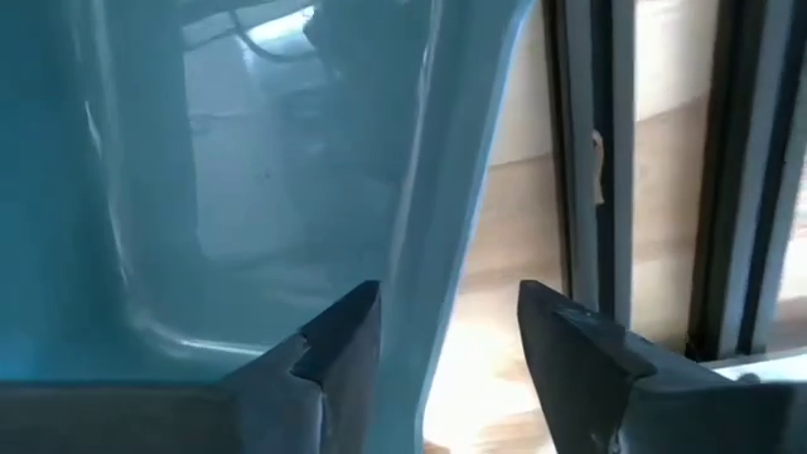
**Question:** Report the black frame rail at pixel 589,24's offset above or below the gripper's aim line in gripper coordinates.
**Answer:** Up: 2.8 inches

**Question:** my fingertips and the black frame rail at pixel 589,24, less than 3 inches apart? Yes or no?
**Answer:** No

